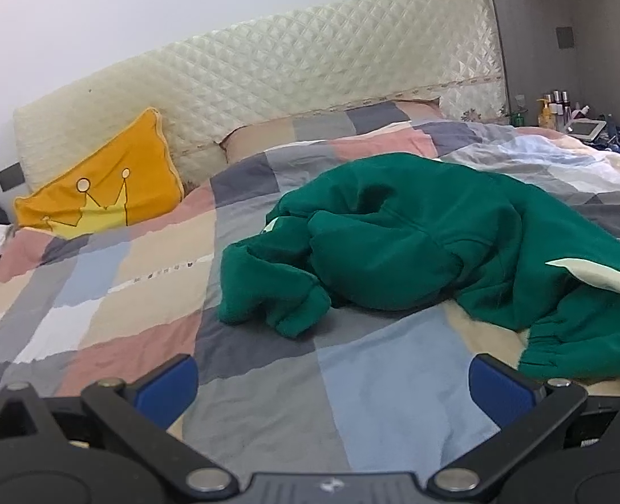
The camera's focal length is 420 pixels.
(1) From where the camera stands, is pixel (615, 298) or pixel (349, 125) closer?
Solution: pixel (615, 298)
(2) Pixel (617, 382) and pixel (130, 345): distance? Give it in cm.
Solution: 62.9
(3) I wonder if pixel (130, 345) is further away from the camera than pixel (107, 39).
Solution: no
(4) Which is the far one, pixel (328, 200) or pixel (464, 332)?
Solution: pixel (328, 200)
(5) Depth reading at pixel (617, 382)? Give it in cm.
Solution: 30.2
